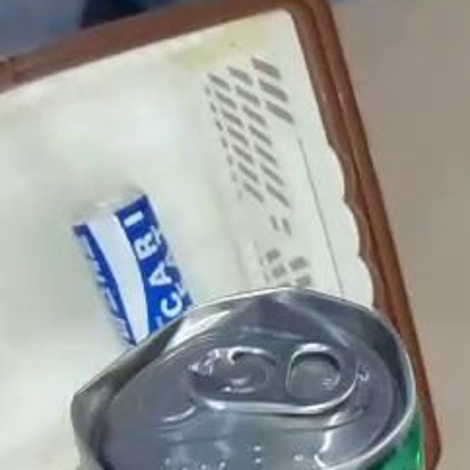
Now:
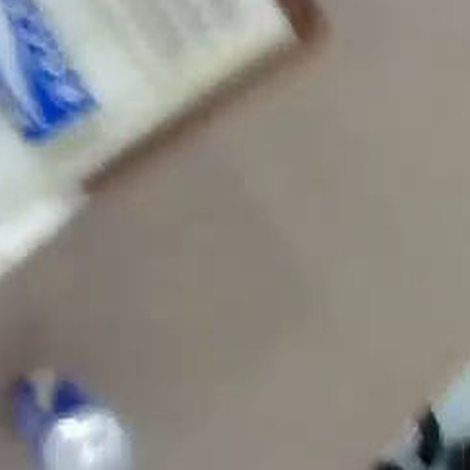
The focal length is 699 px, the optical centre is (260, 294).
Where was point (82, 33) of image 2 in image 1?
[213, 295]
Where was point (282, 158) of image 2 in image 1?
hidden
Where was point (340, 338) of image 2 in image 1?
out of view
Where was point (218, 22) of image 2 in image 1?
hidden
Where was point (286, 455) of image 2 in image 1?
out of view
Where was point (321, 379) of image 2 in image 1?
out of view
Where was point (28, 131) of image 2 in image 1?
hidden
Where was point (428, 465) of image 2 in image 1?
out of view
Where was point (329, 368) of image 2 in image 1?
out of view
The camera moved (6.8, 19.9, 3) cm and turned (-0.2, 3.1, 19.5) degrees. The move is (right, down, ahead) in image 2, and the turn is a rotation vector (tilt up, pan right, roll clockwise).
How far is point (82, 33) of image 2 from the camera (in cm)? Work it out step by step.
Match in image 1: (213, 295)
Lens distortion: too large to triangulate
Estimated depth ≈ 46.3 cm
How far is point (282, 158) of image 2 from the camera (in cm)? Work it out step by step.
Match in image 1: hidden, so can't triangulate
Estimated depth ≈ 56.5 cm
